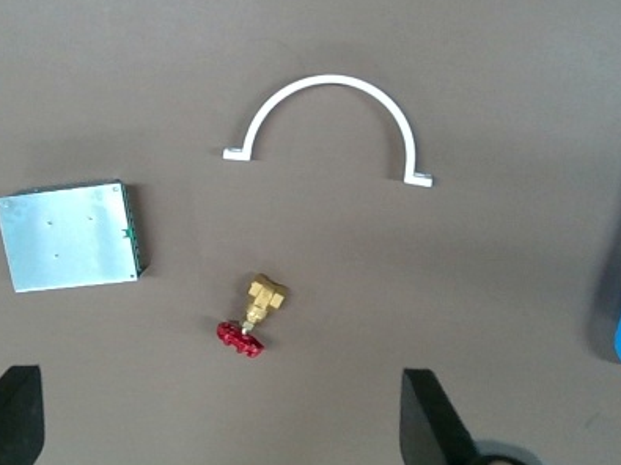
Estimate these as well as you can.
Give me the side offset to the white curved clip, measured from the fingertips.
Laterally, the white curved clip lies away from the gripper tips by 6.2 in to the right.
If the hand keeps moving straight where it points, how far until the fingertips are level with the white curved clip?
Measured along the approach axis, the fingertips are short of the white curved clip by 16.0 in.
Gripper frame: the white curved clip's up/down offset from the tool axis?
For the arm to point straight at the white curved clip, its up/down shift in the gripper's own frame is 0.8 in up.
